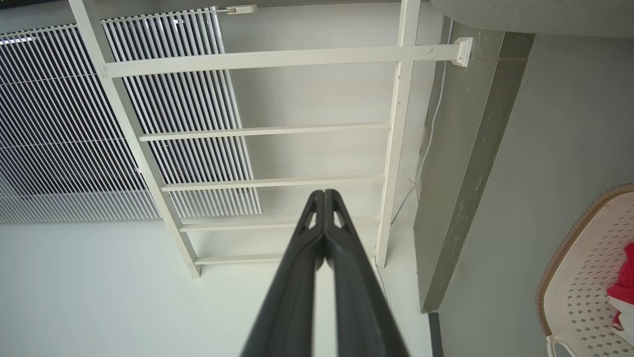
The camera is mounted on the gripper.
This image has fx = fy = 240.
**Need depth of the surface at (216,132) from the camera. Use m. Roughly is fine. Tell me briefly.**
The depth is 0.77 m.

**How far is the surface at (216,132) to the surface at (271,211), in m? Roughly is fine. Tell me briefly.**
About 0.55 m.

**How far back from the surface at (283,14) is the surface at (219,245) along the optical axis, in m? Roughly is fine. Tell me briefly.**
by 0.29 m

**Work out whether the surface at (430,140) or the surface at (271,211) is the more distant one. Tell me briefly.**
I think the surface at (271,211).

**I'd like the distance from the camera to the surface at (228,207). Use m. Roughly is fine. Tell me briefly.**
It's 1.07 m away.

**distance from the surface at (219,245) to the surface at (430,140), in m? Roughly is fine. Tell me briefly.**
Estimated: 0.99 m.

